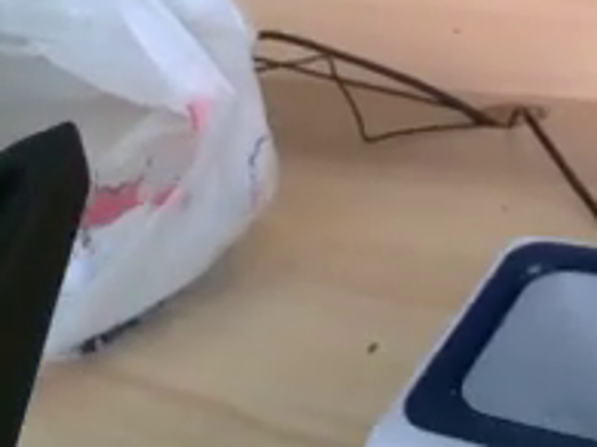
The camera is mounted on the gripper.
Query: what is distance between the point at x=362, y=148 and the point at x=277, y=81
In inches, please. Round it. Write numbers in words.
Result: Six inches.
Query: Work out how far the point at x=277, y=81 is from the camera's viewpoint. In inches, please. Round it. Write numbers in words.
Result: Thirty inches.
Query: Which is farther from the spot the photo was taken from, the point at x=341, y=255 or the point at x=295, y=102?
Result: The point at x=295, y=102.
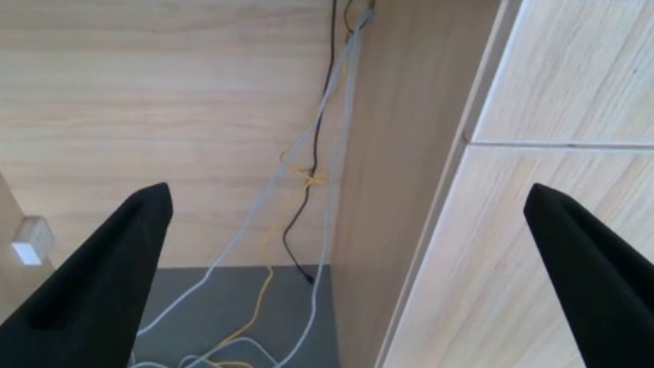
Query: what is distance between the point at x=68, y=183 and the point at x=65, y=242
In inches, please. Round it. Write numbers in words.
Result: Eight inches.
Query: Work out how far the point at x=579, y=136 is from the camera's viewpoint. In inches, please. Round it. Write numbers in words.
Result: Sixteen inches.
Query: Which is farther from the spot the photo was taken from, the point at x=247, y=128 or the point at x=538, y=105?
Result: The point at x=247, y=128.
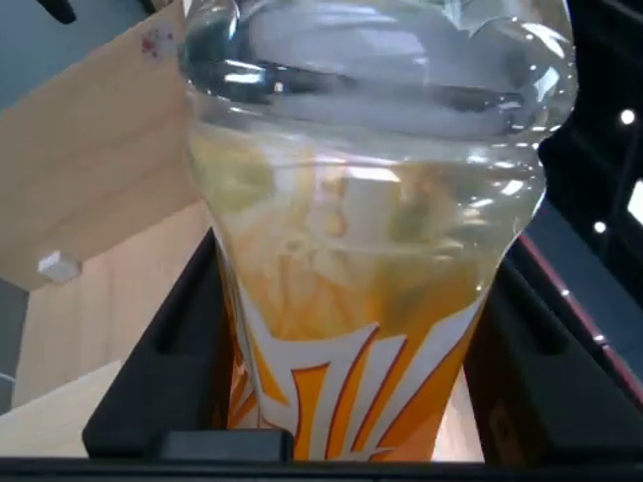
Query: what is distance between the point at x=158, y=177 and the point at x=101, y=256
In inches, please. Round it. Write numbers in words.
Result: Fourteen inches.
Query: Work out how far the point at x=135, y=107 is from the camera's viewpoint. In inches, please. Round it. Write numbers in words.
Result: Forty-two inches.
